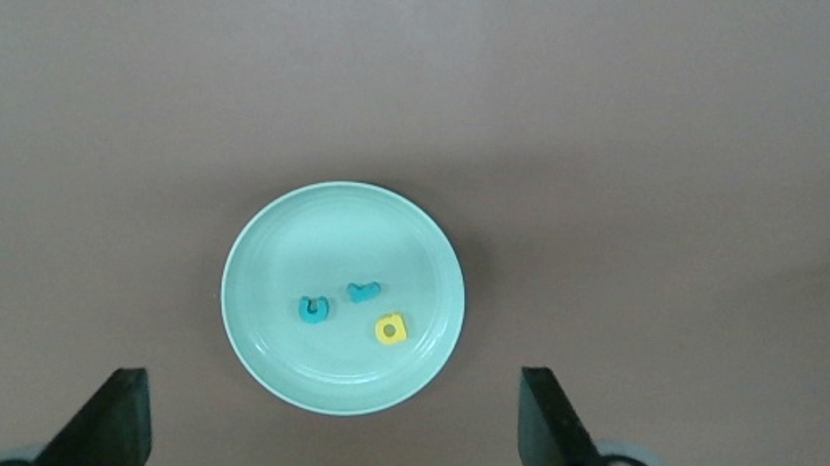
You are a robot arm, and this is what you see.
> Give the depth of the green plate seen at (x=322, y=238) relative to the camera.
~0.525 m
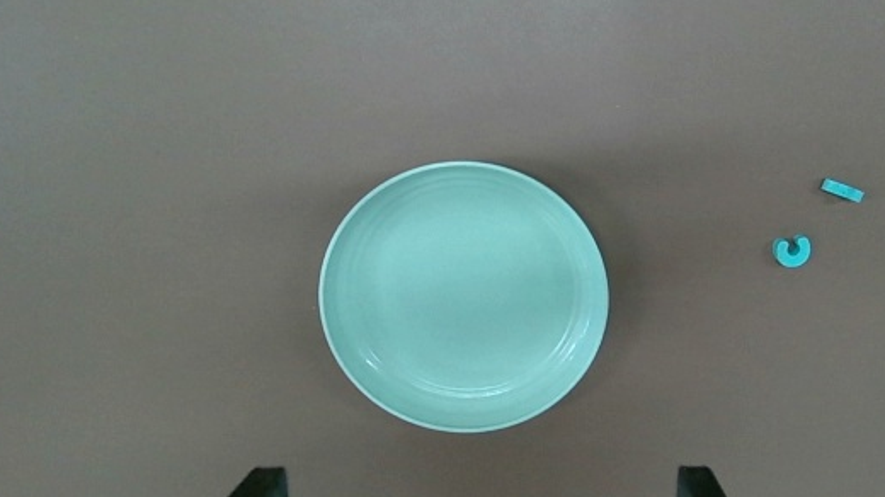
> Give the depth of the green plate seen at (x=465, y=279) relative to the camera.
~0.472 m
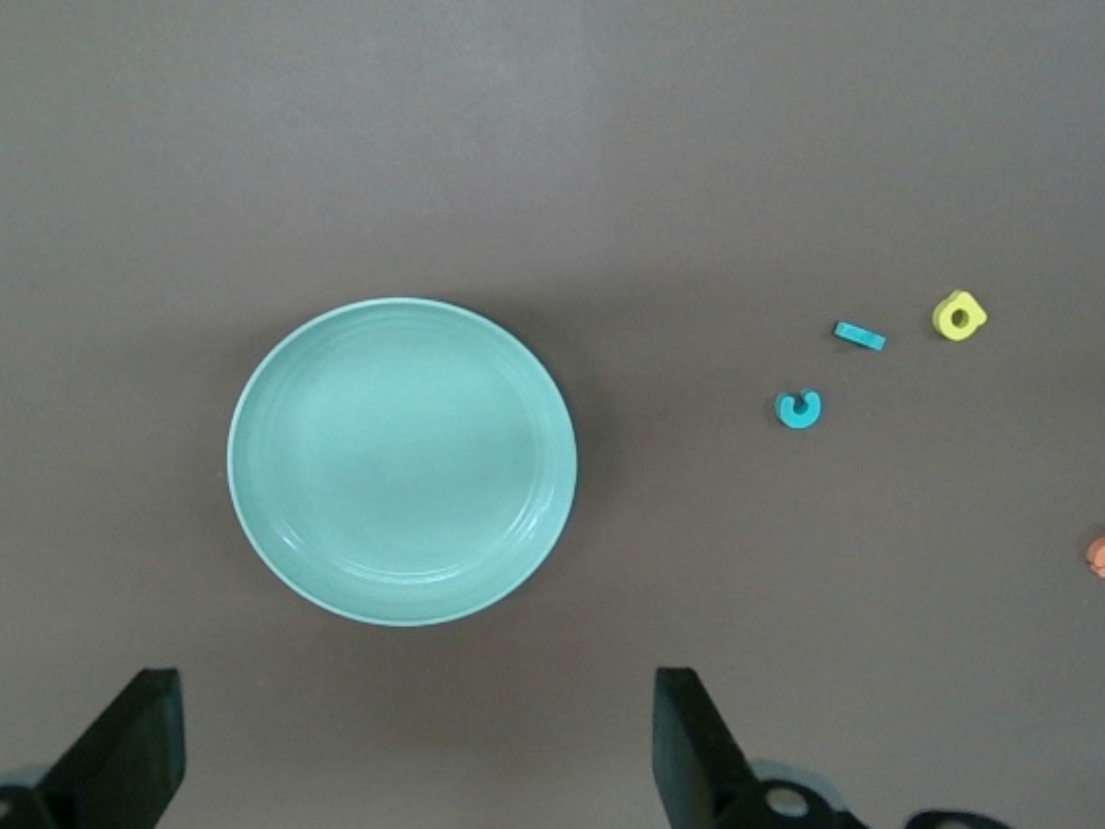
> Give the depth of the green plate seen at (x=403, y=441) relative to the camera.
~0.474 m
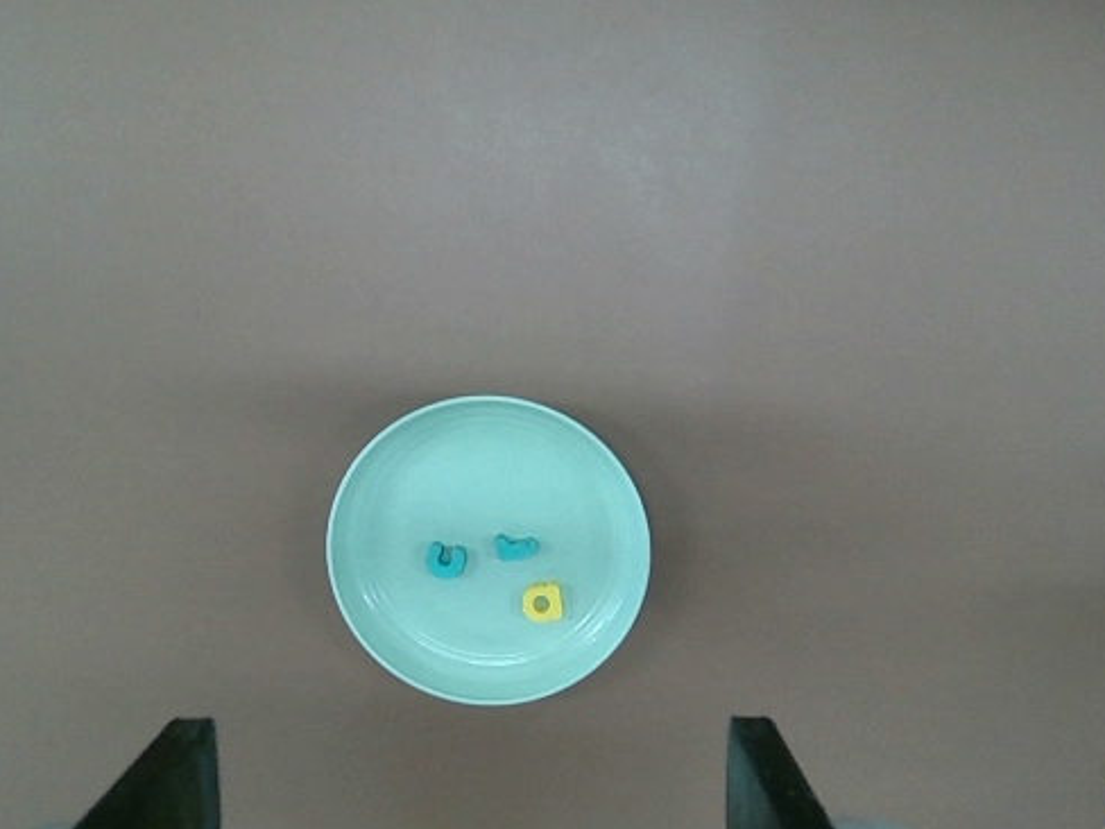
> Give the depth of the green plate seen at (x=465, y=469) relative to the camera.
~0.550 m
